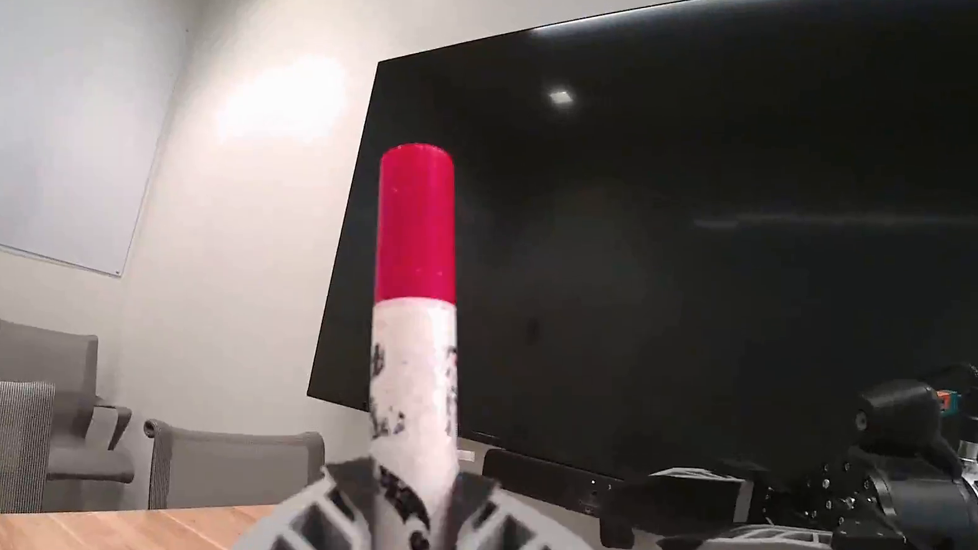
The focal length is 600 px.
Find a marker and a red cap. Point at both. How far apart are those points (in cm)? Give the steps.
Marker: at (413, 289), depth ~ 11.7 cm
Red cap: at (413, 173), depth ~ 12.3 cm
Offset across the image ~ 2.4 cm
Depth offset = 12.3 - 11.7 = 0.6 cm
Total distance = sqrt(offset across the image**2 + depth offset**2) = sqrt(2.4**2 + 0.6**2) = 2.5 cm
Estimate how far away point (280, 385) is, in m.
1.843
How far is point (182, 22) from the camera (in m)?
2.652
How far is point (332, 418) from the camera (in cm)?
169.1
